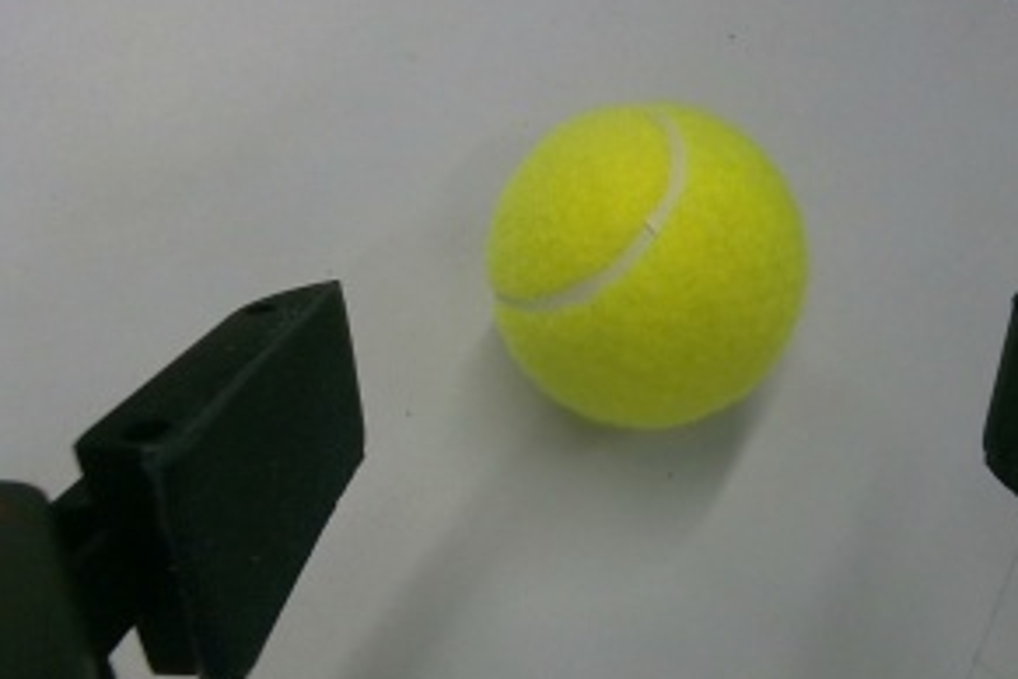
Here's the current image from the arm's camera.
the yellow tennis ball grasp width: 2.4 in
